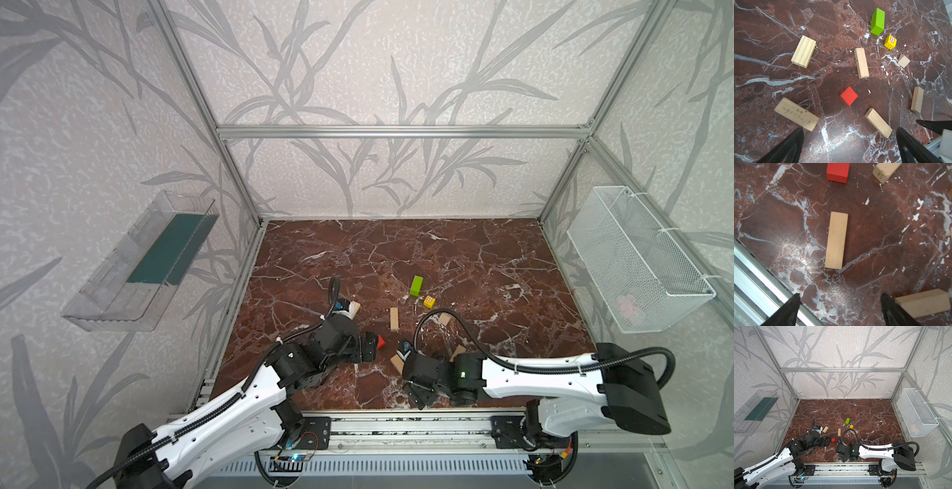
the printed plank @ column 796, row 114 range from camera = 17.8 cm
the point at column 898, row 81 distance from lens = 27.7 cm
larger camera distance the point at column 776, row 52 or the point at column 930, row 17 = The point at column 930, row 17
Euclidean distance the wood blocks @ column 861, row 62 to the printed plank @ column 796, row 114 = 17.8 cm
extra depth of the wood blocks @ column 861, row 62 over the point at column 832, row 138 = 3.5 cm
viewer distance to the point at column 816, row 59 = 22.0 cm
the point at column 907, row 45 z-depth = 31.9 cm
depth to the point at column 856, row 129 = 21.6 cm
